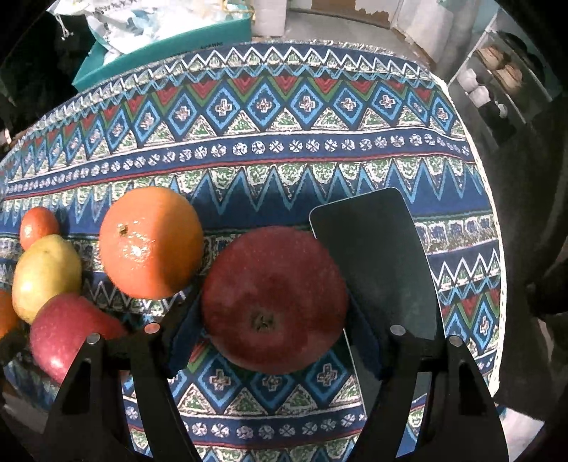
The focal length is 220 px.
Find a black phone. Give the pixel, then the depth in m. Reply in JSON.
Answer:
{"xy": [377, 259], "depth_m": 0.130}

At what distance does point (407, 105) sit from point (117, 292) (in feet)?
0.950

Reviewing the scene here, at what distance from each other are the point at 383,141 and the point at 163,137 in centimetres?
18.1

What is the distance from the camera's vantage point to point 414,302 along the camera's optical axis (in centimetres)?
12.0

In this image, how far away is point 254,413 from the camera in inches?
4.15

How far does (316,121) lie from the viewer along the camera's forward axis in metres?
0.159

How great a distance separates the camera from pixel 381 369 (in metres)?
0.058

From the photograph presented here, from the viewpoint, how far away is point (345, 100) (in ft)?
0.523

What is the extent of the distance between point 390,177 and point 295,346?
0.135 m

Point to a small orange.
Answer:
[37, 226]

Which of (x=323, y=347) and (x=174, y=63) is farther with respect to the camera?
(x=174, y=63)

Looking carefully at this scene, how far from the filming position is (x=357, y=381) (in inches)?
4.32

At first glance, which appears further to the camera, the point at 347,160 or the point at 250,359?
the point at 347,160

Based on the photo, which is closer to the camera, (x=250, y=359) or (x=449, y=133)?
(x=250, y=359)

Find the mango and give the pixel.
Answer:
(44, 276)

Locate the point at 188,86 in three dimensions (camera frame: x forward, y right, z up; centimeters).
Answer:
(15.3, -7.6, 12.7)

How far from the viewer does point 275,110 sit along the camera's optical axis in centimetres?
16.0

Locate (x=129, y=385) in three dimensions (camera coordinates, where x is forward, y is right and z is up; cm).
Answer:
(10.5, -10.9, -11.6)

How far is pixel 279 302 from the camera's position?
83mm

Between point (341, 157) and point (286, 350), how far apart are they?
0.135 meters

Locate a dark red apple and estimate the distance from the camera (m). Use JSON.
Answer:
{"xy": [275, 301], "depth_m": 0.083}
